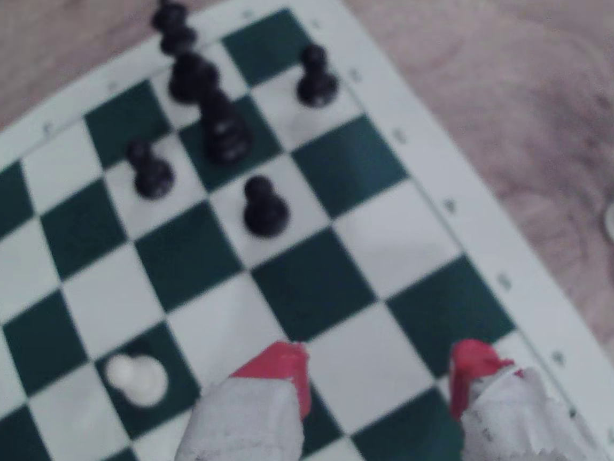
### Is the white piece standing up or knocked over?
It looks upright on its square.

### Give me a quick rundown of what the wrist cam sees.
A green and white chessboard lies on a pinkish-brown surface, with a group of black pieces toward the top and a white piece at lower left. Two gripper fingers with red tips and whitish wrapping come in from the bottom. The image is a bit blurry.

### Camera-to-point at (571,37) range (centimeters)?
27.2 centimeters.

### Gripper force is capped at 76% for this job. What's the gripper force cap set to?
76%

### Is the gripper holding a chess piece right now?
No, there's nothing between the gripper fingers.

